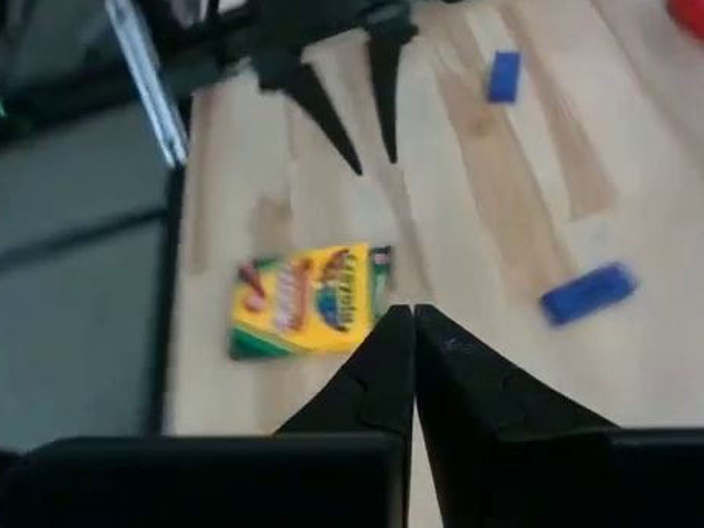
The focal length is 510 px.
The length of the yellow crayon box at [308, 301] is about 10.8 cm.
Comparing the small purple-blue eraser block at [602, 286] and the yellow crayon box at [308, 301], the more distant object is the yellow crayon box.
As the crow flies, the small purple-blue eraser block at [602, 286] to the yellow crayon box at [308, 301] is 18.3 cm.
